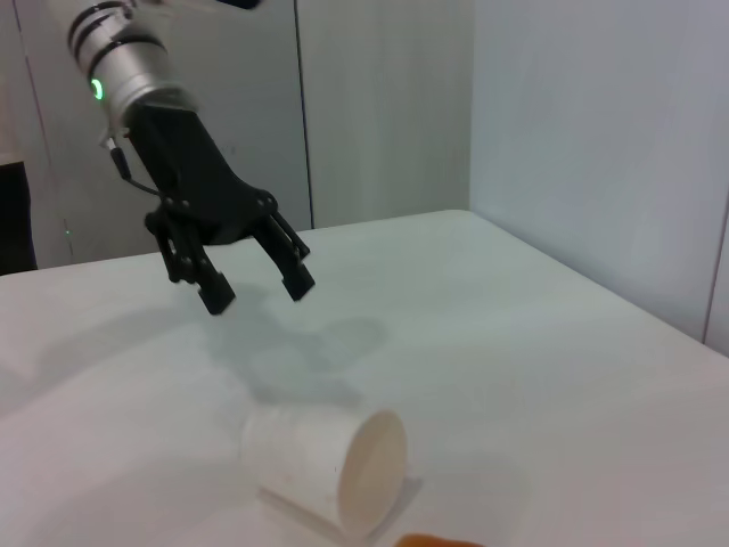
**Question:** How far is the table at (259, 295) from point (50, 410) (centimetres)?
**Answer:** About 26.0 cm

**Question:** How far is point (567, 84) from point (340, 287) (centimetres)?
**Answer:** About 35.5 cm

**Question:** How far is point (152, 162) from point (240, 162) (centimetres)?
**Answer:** About 139.9 cm

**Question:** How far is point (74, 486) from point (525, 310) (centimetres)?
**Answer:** About 46.2 cm

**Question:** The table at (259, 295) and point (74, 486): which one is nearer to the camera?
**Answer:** Point (74, 486)

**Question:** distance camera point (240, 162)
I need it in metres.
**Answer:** About 1.836 m

